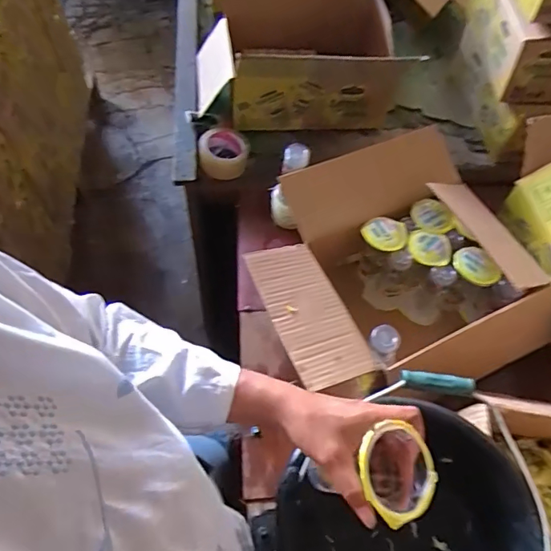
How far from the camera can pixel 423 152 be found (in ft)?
2.818

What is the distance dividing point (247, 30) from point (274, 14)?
0.090 m

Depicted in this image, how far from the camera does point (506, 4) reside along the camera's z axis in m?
0.882

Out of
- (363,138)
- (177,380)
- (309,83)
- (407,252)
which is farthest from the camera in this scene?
(363,138)

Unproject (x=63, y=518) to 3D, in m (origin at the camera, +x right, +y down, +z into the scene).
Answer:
(-0.103, 0.118, 0.234)

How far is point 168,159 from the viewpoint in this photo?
186.2 centimetres

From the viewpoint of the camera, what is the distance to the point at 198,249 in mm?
1026

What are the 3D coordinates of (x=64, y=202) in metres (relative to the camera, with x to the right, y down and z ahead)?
(-0.718, -0.251, 1.597)

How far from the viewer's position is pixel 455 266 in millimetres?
772

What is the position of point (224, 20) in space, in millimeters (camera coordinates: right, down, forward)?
(-115, -572, 1028)

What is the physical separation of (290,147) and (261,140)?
23.6 centimetres

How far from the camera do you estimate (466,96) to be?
1.078 m

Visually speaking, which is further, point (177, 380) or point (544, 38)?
point (544, 38)

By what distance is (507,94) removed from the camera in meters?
0.894

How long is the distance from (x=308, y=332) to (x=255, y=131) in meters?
0.522

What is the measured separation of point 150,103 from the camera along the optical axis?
202.8 centimetres

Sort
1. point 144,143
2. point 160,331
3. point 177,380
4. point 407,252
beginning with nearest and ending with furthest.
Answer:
point 177,380 → point 160,331 → point 407,252 → point 144,143

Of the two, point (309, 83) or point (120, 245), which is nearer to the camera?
point (309, 83)

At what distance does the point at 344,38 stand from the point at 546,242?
783 millimetres

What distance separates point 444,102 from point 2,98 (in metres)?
1.071

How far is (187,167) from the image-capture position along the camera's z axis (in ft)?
2.964

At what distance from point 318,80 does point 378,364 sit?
55.4cm
